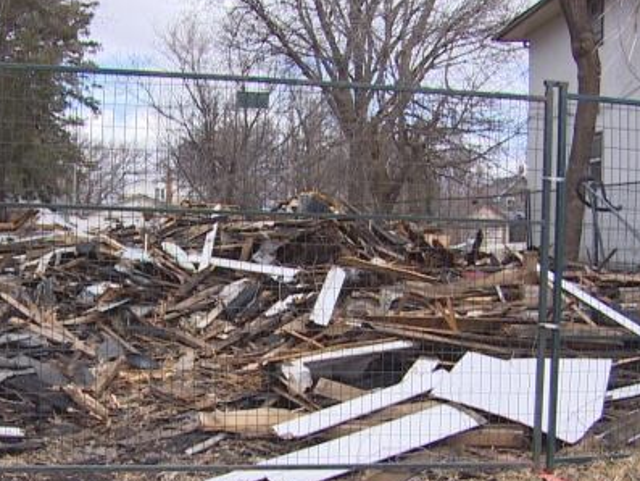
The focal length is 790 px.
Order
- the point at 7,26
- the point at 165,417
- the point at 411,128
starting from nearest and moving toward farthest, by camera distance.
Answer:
1. the point at 165,417
2. the point at 411,128
3. the point at 7,26

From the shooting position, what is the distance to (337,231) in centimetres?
803

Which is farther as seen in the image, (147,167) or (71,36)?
(71,36)

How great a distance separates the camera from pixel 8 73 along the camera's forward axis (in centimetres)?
439

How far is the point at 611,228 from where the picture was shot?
9.99 metres

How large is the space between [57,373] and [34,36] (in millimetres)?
17754

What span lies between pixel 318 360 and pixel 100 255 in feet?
11.6

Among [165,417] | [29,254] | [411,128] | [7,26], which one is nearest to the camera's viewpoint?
[165,417]

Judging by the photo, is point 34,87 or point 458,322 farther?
point 458,322

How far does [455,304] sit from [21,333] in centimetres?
372

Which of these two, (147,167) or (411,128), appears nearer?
(147,167)

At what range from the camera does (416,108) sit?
7466mm

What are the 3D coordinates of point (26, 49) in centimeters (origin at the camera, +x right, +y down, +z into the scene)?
(-810, -532, 2113)

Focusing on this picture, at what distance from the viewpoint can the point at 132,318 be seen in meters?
7.26

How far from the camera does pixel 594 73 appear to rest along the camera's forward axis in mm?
12846

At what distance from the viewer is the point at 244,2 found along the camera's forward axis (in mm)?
24666

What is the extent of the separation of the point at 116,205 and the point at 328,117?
2.21 metres

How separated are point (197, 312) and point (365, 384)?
2137 millimetres

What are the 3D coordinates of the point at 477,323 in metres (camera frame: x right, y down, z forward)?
(1.20, 0.64, 6.33)

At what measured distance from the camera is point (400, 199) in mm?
6416

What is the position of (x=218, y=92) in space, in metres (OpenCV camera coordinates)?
(-0.70, -1.02, 5.43)

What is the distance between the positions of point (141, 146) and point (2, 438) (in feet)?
7.02

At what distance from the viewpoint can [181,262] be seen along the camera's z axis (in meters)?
8.15
